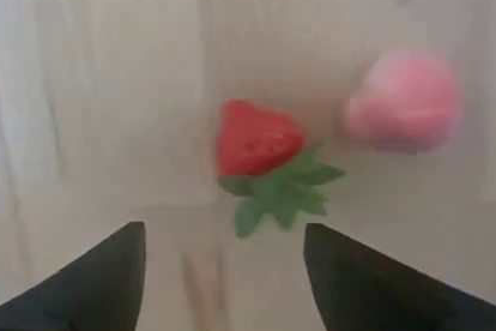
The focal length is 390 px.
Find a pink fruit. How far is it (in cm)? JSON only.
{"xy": [407, 100], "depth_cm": 10.8}
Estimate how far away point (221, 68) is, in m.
0.14
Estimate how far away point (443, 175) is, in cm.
13.6
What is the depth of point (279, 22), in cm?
13.6
